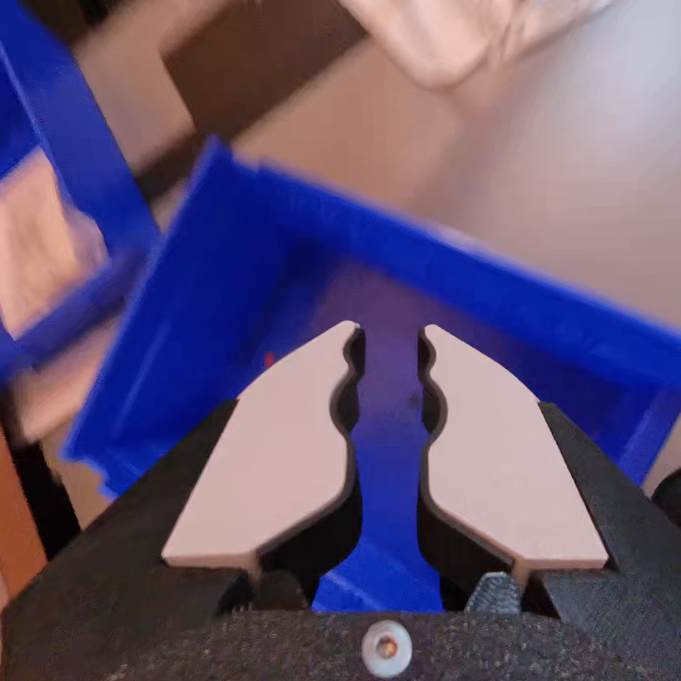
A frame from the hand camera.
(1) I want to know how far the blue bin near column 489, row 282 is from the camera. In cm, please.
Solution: 21.3 centimetres
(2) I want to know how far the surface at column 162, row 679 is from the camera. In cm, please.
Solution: 4.7 centimetres
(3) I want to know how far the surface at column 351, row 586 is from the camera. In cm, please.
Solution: 24.7 centimetres
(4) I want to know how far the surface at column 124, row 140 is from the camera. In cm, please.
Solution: 43.4 centimetres
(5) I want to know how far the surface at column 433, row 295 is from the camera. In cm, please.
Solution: 29.8 centimetres
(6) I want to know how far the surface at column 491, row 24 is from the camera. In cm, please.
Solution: 29.9 centimetres
